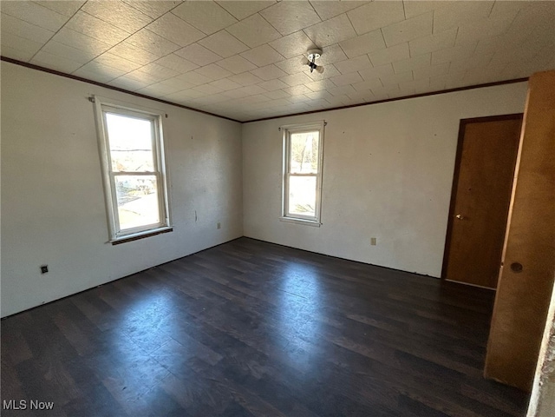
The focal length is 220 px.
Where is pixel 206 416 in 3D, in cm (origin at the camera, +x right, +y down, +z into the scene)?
(-42, 124, 134)

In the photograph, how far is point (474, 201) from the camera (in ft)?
9.20

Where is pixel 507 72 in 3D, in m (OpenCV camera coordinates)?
(2.33, -1.37, 2.27)

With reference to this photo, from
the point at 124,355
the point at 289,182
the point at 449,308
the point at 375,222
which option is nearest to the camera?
the point at 124,355

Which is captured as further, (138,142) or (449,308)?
(138,142)

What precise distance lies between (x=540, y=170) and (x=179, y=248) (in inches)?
164

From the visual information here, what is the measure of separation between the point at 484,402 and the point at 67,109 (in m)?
4.40

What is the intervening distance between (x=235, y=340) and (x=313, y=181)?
2.87 metres

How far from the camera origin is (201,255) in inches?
155

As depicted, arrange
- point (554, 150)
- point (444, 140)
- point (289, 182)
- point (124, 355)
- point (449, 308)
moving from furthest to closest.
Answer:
point (289, 182)
point (444, 140)
point (449, 308)
point (124, 355)
point (554, 150)

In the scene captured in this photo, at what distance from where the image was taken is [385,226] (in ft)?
11.1

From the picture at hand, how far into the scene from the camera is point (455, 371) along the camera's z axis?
1.65m

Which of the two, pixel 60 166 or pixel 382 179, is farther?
pixel 382 179

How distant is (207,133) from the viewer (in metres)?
4.04

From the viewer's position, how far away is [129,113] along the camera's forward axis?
9.83 feet

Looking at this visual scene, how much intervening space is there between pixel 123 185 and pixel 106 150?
479mm

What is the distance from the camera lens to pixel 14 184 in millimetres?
2154

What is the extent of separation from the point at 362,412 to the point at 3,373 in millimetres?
2507

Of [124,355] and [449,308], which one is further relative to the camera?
[449,308]

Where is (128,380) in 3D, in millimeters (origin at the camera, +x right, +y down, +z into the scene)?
(-1045, 1204, 1573)

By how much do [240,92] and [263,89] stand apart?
12.5 inches

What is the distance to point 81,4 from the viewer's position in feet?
4.48

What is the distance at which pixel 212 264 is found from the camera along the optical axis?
356cm
